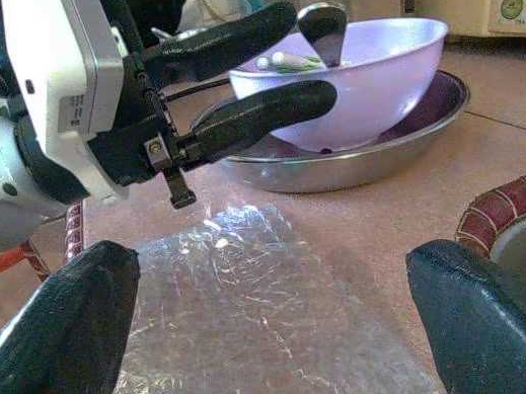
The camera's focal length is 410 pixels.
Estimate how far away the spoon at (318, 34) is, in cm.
22.0
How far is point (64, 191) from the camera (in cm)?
19.3
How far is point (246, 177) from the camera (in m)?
0.245
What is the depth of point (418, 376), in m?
0.134
